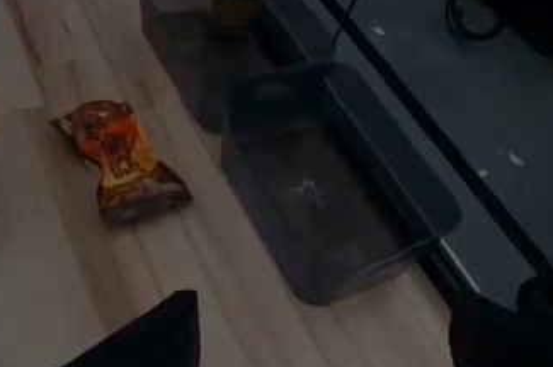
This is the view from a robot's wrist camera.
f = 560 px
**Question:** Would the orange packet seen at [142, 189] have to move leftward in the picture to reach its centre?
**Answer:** no

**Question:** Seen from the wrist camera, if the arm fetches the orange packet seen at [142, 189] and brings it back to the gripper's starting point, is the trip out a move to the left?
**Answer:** yes

